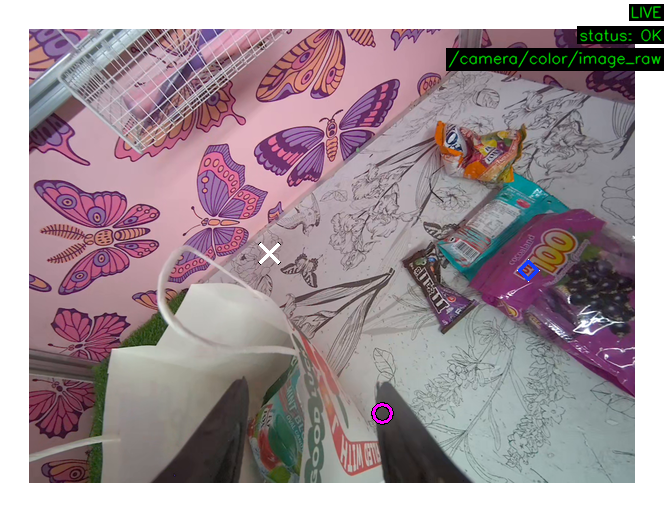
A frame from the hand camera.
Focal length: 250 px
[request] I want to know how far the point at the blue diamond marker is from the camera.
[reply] about 0.309 m
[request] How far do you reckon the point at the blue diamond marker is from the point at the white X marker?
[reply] about 0.449 m
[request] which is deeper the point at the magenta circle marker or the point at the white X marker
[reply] the point at the white X marker
